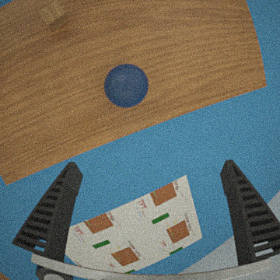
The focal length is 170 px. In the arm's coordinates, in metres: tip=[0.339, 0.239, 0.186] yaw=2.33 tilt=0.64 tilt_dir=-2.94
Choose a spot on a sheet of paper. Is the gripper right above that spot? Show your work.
Sheet of paper: pixel (137, 231)
Spot straight below the gripper: (119, 130)
Error right in the picture: about 0.011 m
Error up in the picture: about -0.206 m
Picture right, in the arm's axes = (cos(yaw), sin(yaw)) = (cos(2.33), sin(2.33)) = (-0.688, 0.725)
Picture up, in the arm's axes = (-sin(yaw), cos(yaw)) = (-0.725, -0.688)
Move = error right * picture right + error up * picture up = 0.011 * (-0.688, 0.725) + (-0.206) * (-0.725, -0.688) = (0.142, 0.150) m
Target = tip + move = (0.339, 0.239) + (0.142, 0.150) = (0.481, 0.389) m
Length of the move = sqrt(0.142^2 + 0.150^2) = 0.207 m
Lined up (within 0.02 m)? 0.207 >= 0.02, so no
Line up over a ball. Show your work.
Ball: pixel (126, 85)
Spot straight below the gripper: (119, 130)
Error right in the picture: about 0.003 m
Error up in the picture: about 0.062 m
Picture right, in the arm's axes = (cos(yaw), sin(yaw)) = (cos(2.33), sin(2.33)) = (-0.688, 0.725)
Picture up, in the arm's axes = (-sin(yaw), cos(yaw)) = (-0.725, -0.688)
Move = error right * picture right + error up * picture up = 0.003 * (-0.688, 0.725) + 0.062 * (-0.725, -0.688) = (-0.047, -0.040) m
Target = tip + move = (0.339, 0.239) + (-0.047, -0.040) = (0.292, 0.199) m
Length of the move = sqrt((-0.047)^2 + (-0.040)^2) = 0.062 m
Lined up before the move (within 0.02 m)? 0.062 >= 0.02, so no
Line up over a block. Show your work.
Block: pixel (54, 15)
Spot straight below the gripper: (119, 130)
Error right in the picture: about -0.089 m
Error up in the picture: about 0.168 m
Picture right, in the arm's axes = (cos(yaw), sin(yaw)) = (cos(2.33), sin(2.33)) = (-0.688, 0.725)
Picture up, in the arm's axes = (-sin(yaw), cos(yaw)) = (-0.725, -0.688)
Move = error right * picture right + error up * picture up = -0.089 * (-0.688, 0.725) + 0.168 * (-0.725, -0.688) = (-0.061, -0.180) m
Target = tip + move = (0.339, 0.239) + (-0.061, -0.180) = (0.278, 0.059) m
Length of the move = sqrt((-0.061)^2 + (-0.180)^2) = 0.190 m
Lined up before the move (within 0.02 m)? 0.190 >= 0.02, so no
